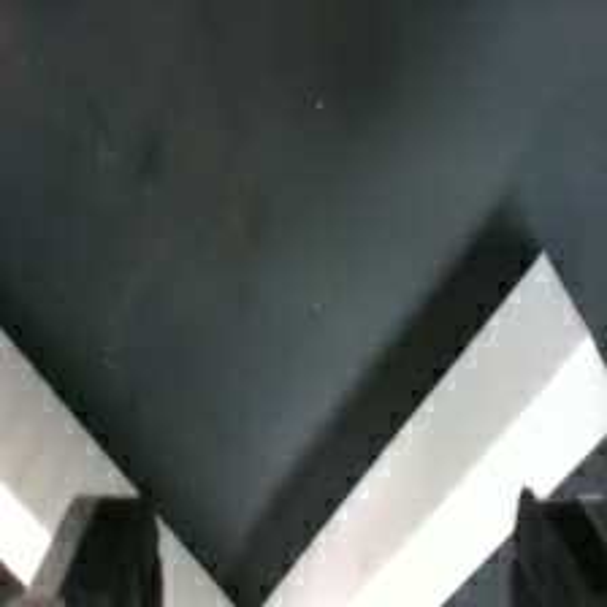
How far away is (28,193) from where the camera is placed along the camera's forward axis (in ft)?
0.49

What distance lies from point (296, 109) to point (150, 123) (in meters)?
0.05

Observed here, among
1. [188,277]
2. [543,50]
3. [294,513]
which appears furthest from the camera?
[294,513]

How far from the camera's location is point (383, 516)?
6.08 inches

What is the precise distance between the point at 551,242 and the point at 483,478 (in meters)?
0.05

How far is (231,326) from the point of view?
157mm

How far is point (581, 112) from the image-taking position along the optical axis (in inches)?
5.14

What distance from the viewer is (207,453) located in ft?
0.57

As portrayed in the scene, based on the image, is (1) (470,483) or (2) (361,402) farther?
(2) (361,402)

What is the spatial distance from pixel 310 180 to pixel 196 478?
0.09m

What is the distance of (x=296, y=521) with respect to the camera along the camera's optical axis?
0.18m

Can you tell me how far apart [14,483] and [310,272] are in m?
0.11

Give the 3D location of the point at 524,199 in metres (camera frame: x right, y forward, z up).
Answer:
(0.070, 0.139, 0.018)

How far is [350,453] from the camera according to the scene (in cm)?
17.1

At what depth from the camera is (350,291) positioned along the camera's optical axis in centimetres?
15.2

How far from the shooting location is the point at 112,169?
0.14 metres

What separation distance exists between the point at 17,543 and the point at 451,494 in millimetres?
149

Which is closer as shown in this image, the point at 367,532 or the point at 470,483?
the point at 470,483

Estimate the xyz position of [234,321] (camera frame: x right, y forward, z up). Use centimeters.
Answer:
(-2.7, 15.7, -0.5)

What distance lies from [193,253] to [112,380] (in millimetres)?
48

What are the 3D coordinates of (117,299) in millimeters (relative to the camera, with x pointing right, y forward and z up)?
(-70, 158, 0)

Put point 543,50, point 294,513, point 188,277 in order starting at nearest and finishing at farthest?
point 543,50
point 188,277
point 294,513
